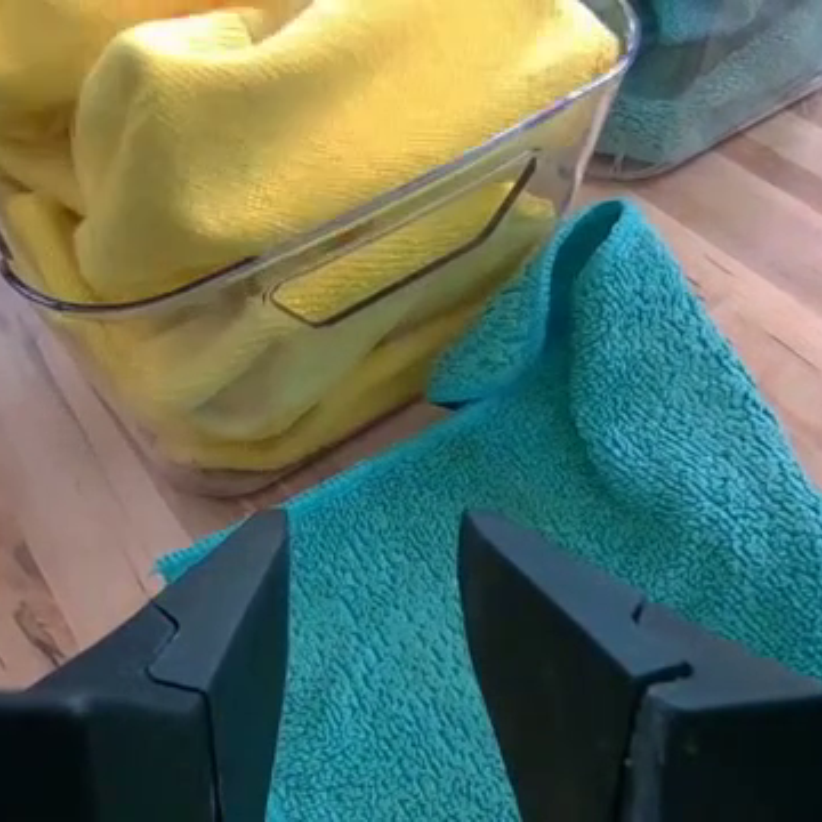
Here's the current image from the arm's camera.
how should the end effector move to reach the teal towel at (642, 549), relative to itself
[A] right 83 mm; up 53 mm; forward 88 mm
[B] right 83 mm; down 53 mm; forward 88 mm
[C] left 83 mm; down 53 mm; forward 88 mm
[D] left 83 mm; up 53 mm; forward 88 mm
[B]
Say the move that gets the fingers lined up with the yellow-filled basket at (323, 229).
[A] left 8 mm; down 36 mm
[B] left 8 mm; up 36 mm
[B]
